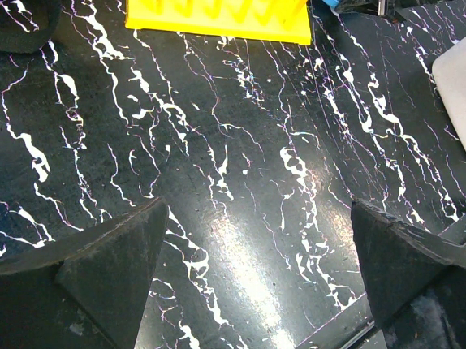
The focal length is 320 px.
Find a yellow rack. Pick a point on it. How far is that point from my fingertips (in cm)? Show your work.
Where the fingertips would meet: at (256, 204), depth ≈ 14.9 cm
Yellow rack: at (166, 0), depth ≈ 37.1 cm
Ahead = object depth - fingertip depth = 37.1 - 14.9 = 22.2 cm
Right of the fingertips ≈ -10.9 cm
Down from the fingertips ≈ -21.3 cm
Straight-line distance = √(ahead² + right² + down²) = √(22.2² + (-10.9)² + (-21.3)²) = 32.6 cm
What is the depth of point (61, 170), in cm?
31.2
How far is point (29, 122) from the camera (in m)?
0.312
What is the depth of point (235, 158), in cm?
36.9
